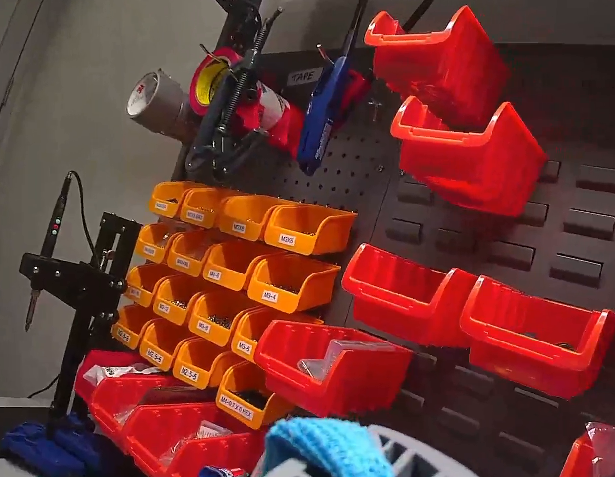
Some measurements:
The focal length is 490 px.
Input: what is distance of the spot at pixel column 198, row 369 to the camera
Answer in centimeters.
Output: I'd say 67.6 cm.
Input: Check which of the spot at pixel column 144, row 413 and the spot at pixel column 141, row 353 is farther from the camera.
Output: the spot at pixel column 141, row 353
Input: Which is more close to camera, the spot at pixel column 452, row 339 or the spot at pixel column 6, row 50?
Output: That would be the spot at pixel column 452, row 339.
